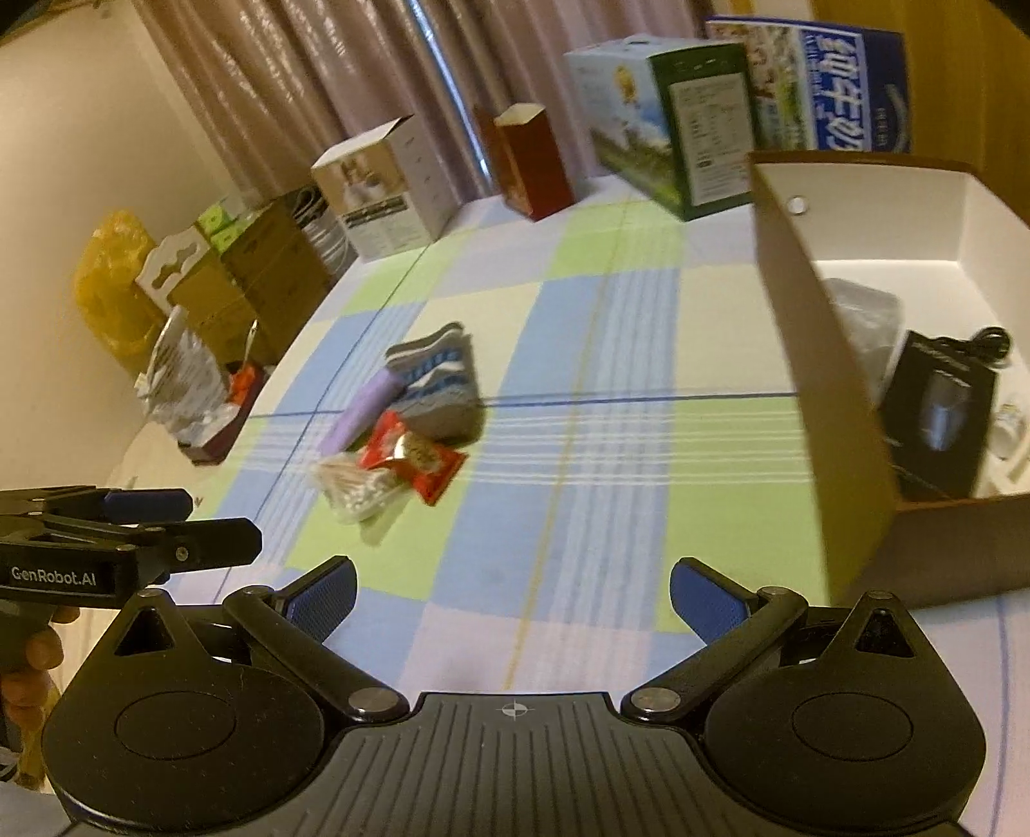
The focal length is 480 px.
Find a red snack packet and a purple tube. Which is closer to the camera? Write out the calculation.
Red snack packet: pixel (427, 463), depth ≈ 35.6 cm
Purple tube: pixel (380, 391), depth ≈ 41.3 cm
Comparison: 35.6 < 41.3
Closer to the camera: red snack packet
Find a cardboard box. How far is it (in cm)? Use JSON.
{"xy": [667, 105], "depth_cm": 38.1}
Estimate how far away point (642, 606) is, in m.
0.25
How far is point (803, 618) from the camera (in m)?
0.08
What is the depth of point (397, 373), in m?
0.44
